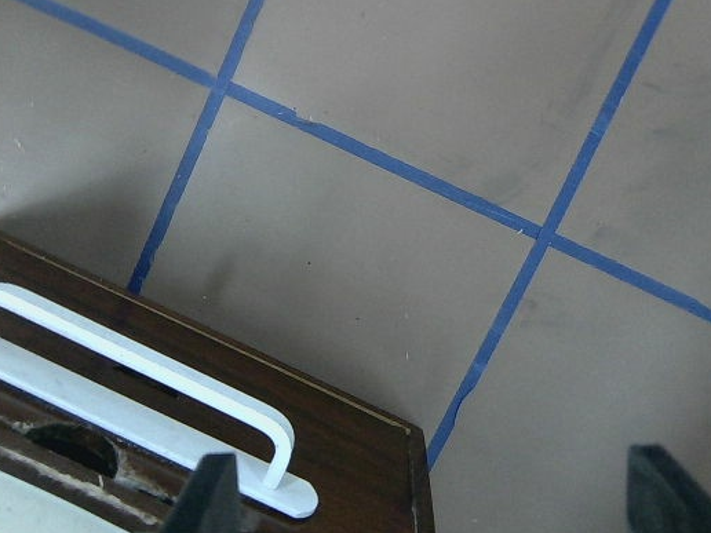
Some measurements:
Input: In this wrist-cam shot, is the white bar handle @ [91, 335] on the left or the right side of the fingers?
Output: The white bar handle @ [91, 335]? left.
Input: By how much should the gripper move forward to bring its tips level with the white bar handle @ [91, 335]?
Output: 122 mm ahead.
